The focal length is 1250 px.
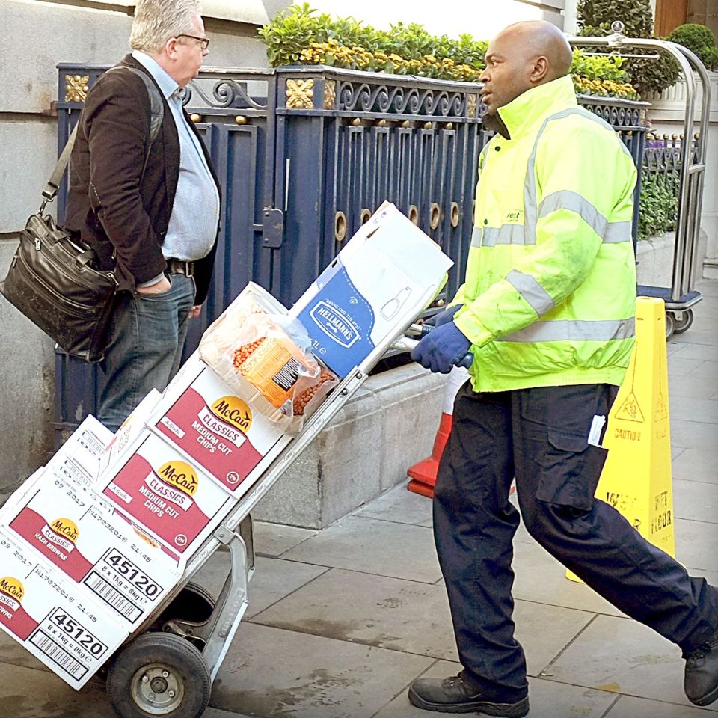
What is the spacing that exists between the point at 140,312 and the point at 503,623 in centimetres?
156

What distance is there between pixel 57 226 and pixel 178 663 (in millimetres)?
1567

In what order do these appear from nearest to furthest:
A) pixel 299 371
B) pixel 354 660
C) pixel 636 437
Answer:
pixel 299 371 < pixel 354 660 < pixel 636 437

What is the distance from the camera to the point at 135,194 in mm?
3951

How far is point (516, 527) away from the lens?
3.69 metres

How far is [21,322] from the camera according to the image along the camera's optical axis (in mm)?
5406

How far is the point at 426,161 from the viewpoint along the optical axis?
614 centimetres

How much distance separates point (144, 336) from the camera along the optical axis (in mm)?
4188

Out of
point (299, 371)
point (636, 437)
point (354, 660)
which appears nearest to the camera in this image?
point (299, 371)

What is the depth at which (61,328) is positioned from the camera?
13.7ft

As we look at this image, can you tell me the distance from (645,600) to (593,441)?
48 cm

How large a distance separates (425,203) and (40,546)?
3303mm

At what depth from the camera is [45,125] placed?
5.43 m

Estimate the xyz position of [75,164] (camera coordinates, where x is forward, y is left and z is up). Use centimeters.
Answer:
(411, 93, 64)

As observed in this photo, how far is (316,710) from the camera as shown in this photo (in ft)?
11.9

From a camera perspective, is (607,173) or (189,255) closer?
(607,173)

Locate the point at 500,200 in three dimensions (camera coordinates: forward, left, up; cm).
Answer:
(343, -39, 43)

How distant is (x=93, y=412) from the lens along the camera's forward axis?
5.55m

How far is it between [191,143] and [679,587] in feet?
6.98

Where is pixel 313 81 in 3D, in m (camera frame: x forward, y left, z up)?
(5.09, 0.19, 1.13)

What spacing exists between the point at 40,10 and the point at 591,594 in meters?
3.27

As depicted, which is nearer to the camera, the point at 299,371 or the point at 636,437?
the point at 299,371

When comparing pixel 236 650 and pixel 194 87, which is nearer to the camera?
pixel 236 650
